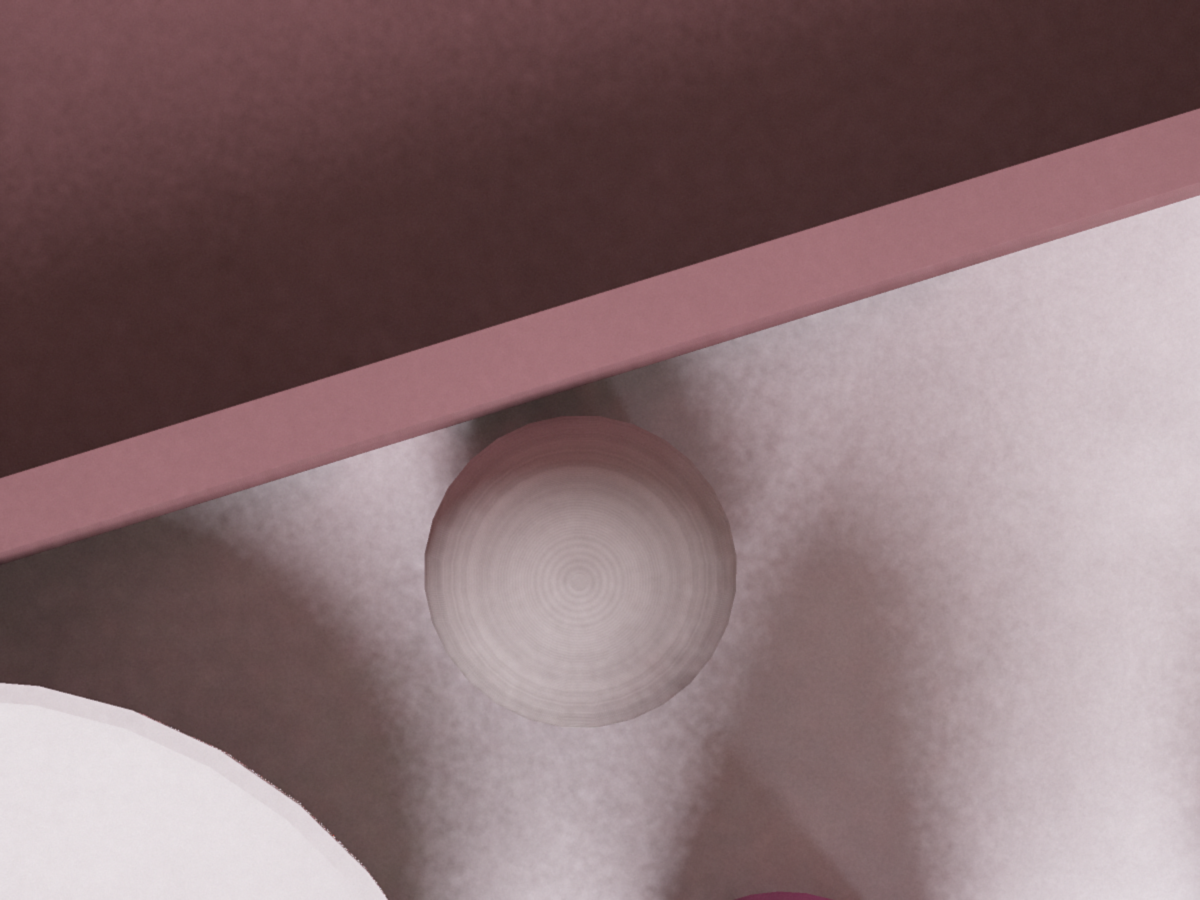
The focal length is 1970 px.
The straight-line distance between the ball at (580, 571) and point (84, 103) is 0.132 metres.
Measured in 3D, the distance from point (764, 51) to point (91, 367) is 0.136 metres.
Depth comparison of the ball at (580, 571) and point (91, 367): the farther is point (91, 367).
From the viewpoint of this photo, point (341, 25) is 0.358 metres away.
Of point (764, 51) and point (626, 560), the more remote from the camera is point (764, 51).
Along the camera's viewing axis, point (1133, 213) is 0.346 metres out.
